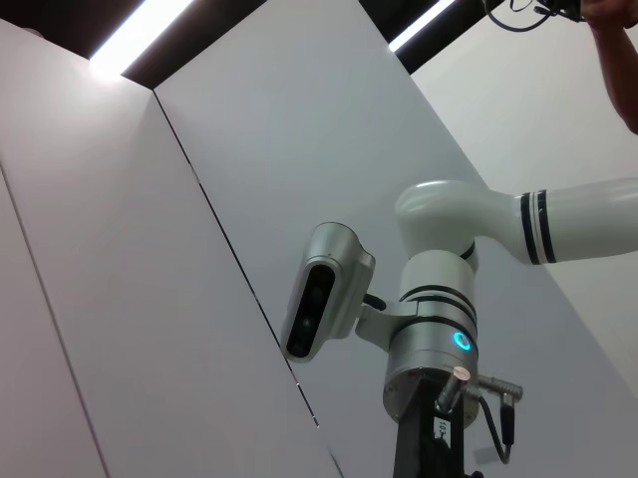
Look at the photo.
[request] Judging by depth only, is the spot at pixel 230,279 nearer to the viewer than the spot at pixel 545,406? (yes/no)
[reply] No
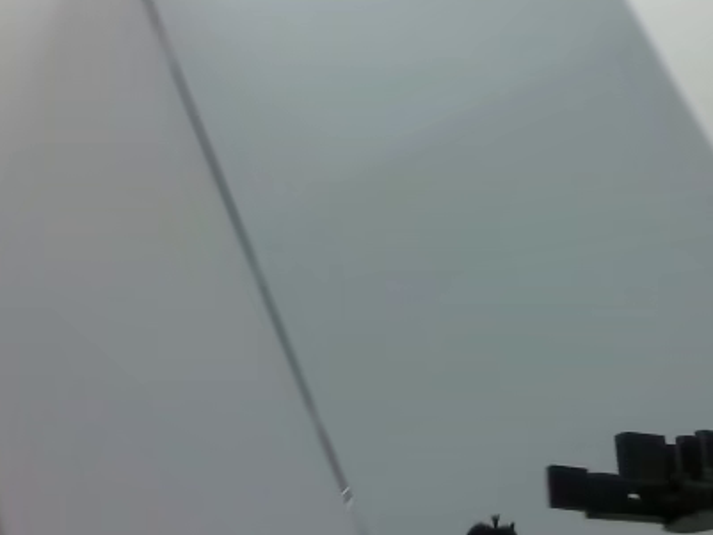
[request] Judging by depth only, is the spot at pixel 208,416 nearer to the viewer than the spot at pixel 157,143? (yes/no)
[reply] Yes
